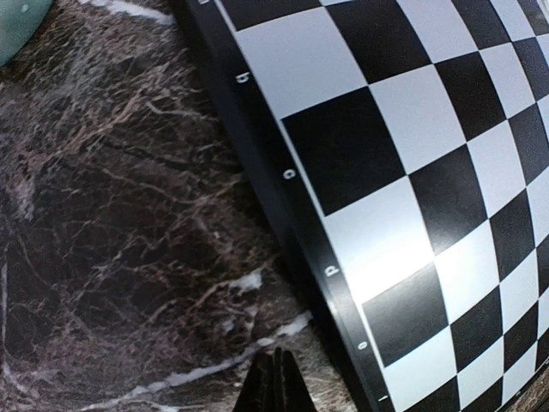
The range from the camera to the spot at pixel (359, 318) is four inches.
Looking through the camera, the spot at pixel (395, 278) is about four inches away.
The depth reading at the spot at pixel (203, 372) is four inches.
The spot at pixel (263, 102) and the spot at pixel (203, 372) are four inches apart.
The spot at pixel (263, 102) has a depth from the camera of three inches.
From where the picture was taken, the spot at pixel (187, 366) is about four inches away.
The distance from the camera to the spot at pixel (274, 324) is four inches.
